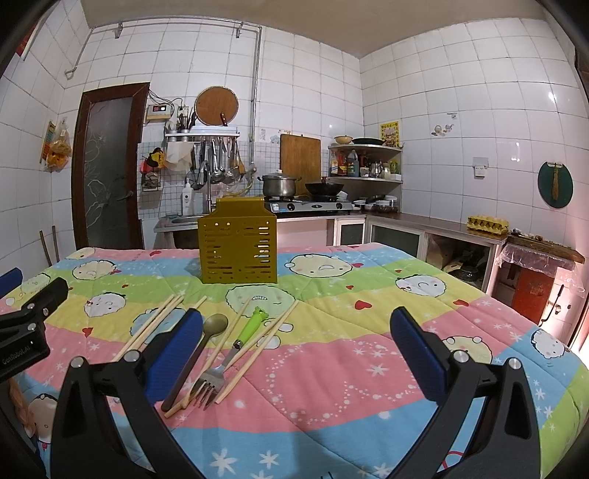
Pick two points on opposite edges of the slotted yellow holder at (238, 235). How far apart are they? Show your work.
True size ≈ 15.0 cm
Edge pixels: (198, 241), (276, 239)
Size in the image = √((276 − 198)² + (241 − 239)²) = 78 px
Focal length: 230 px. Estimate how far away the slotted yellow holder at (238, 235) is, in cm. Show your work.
Depth = focal length × true size ÷ size in the image = 230 × 15.0 ÷ 78 = 44.2 cm
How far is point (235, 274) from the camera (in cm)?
42.9
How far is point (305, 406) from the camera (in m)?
0.16
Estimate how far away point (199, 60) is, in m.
1.35
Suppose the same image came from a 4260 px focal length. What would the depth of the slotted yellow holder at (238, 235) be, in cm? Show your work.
Depth = focal length × true size ÷ size in the image = 4260 × 15.0 ÷ 78 = 819.2 cm
